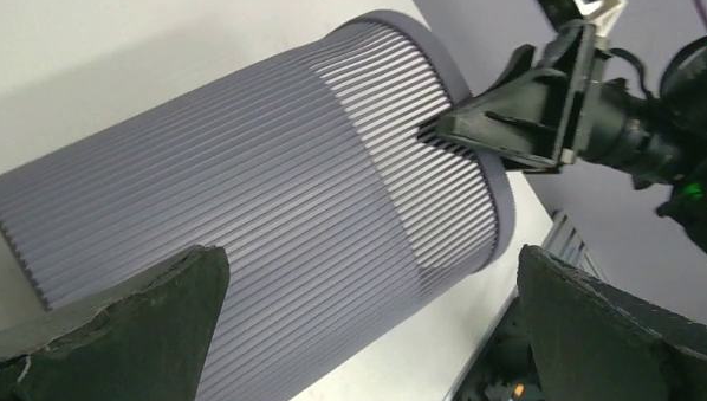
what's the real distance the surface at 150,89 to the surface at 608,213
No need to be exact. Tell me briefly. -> About 72 cm.
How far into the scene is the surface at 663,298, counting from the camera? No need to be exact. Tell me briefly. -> Depth: 81 cm.
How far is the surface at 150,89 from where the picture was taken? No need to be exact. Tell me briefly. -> 51 cm, roughly.
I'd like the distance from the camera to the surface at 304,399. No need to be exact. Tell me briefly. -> 52 cm from the camera.
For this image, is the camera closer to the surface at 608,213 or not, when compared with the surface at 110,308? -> no
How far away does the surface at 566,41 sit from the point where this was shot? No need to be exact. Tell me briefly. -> About 34 cm from the camera.
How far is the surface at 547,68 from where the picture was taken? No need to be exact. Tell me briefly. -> Looks like 34 cm.
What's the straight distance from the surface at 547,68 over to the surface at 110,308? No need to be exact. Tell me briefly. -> Just about 32 cm.
